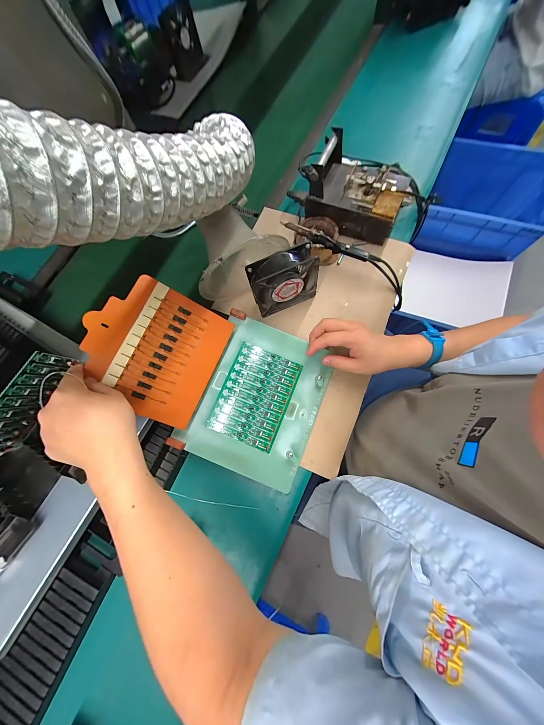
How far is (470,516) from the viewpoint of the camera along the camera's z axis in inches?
7.37

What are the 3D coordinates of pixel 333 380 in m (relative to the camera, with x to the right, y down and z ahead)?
(0.114, 0.033, 0.450)

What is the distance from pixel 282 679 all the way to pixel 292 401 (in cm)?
30.8

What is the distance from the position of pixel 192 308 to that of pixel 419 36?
99.8 centimetres

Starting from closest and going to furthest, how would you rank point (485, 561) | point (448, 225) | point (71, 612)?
point (485, 561)
point (71, 612)
point (448, 225)

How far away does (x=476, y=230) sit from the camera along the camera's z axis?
97.8cm

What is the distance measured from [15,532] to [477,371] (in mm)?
675

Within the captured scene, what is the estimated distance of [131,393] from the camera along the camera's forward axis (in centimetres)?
36.9

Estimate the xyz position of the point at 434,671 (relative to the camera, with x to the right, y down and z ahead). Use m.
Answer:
(0.105, 0.200, 0.158)

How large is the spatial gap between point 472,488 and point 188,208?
0.374 metres

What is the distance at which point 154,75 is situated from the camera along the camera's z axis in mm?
796

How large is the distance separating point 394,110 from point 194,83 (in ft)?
2.226

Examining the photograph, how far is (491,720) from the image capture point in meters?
0.125

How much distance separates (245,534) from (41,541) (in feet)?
1.033

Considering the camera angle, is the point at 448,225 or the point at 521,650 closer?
the point at 521,650

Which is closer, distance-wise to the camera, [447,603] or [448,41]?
[447,603]

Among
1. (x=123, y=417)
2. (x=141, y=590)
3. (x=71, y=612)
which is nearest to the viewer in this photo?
(x=141, y=590)

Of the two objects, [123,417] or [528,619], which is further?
[123,417]

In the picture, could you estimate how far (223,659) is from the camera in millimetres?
208

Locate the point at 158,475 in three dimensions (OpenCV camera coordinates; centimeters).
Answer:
(-20.2, 20.2, 43.6)

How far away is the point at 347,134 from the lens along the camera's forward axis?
0.814 m

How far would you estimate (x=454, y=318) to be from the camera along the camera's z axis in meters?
1.131

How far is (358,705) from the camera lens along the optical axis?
16.1cm
